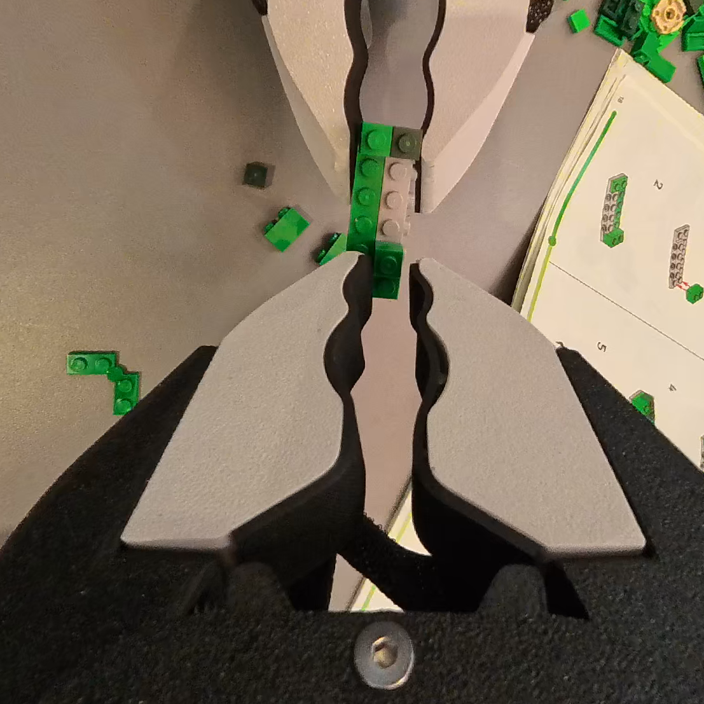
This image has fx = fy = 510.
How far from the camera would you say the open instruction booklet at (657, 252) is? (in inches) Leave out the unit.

9.9

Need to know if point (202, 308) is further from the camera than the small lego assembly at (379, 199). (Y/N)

Y

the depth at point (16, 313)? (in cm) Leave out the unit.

19.6

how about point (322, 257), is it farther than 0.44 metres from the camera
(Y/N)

N

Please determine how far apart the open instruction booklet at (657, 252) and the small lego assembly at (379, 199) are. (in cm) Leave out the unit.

18.7

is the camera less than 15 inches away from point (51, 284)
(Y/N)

Y

